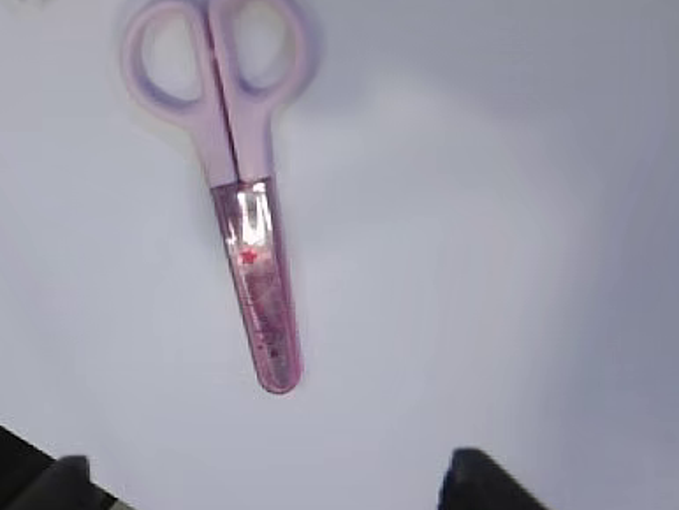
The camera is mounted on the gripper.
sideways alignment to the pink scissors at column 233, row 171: left 6 mm
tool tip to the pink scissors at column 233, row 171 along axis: 148 mm
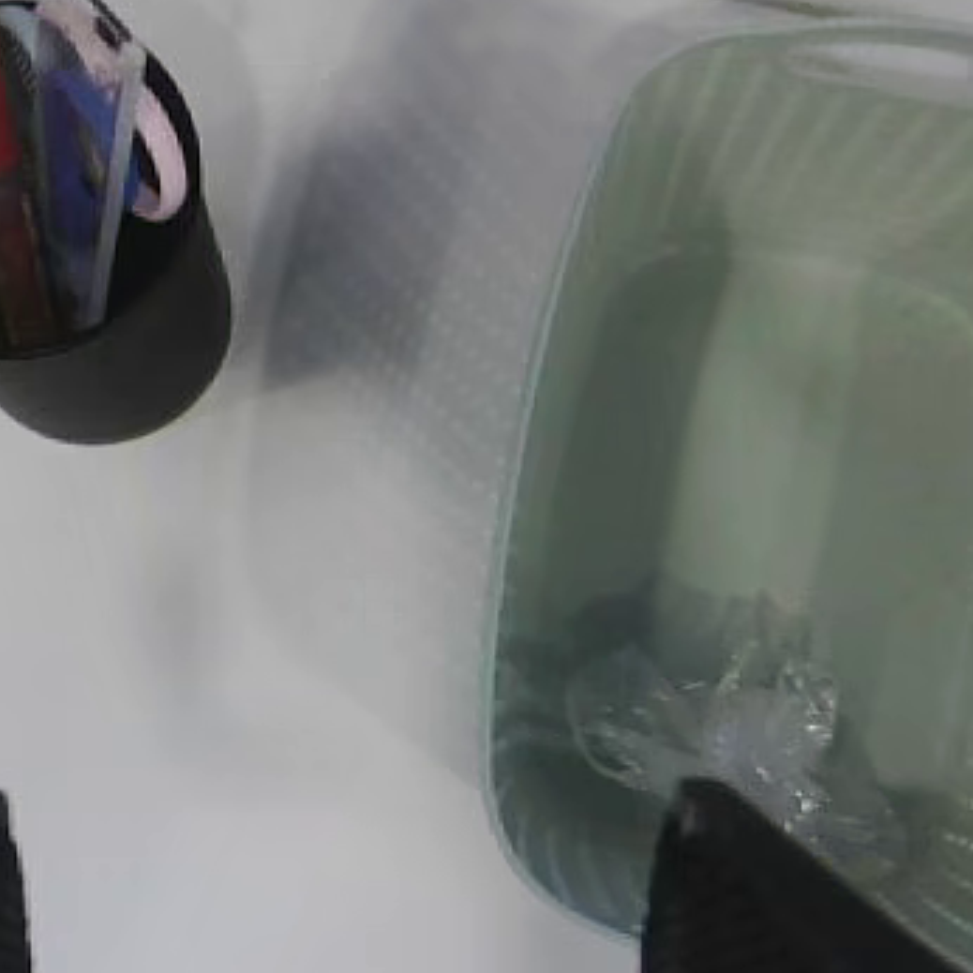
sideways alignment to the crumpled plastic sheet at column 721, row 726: right 102 mm
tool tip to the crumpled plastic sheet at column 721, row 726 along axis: 197 mm
